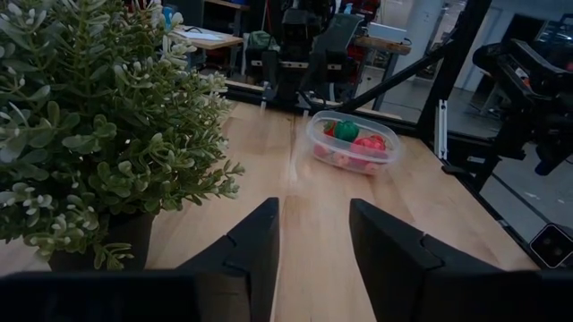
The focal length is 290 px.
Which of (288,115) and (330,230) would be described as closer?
(330,230)

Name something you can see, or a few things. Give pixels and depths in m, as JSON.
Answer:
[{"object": "tupperware", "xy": [352, 146], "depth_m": 0.500}]

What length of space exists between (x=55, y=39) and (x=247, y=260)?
0.471 ft

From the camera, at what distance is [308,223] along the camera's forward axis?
0.359m

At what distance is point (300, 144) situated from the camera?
55.7 cm

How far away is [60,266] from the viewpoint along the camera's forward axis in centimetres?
17.0

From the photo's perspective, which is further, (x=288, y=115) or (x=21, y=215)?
(x=288, y=115)

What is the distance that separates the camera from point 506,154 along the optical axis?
0.775 m

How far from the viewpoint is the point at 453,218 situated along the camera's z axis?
437 millimetres

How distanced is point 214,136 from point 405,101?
3554mm

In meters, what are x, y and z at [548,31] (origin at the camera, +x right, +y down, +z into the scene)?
(3.861, -1.960, 4.268)

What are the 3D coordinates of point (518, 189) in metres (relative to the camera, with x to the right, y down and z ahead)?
(2.217, 0.247, 2.759)

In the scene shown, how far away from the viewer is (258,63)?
562mm

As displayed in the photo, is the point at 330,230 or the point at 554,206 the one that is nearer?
the point at 330,230

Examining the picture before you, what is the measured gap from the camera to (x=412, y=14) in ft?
14.655

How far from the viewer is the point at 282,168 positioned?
462mm

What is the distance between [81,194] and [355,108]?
704 mm

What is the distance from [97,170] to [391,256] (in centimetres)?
14.4
